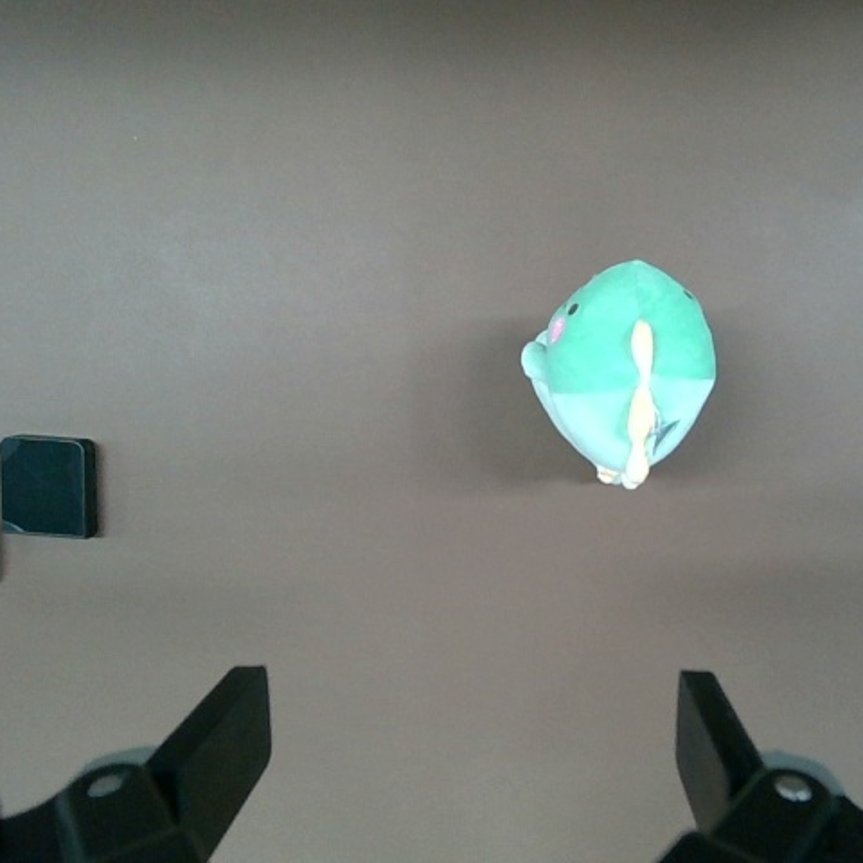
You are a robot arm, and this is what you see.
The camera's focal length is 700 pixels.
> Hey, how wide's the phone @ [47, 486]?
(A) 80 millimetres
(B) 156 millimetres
A
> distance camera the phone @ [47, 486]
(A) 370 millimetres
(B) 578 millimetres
B
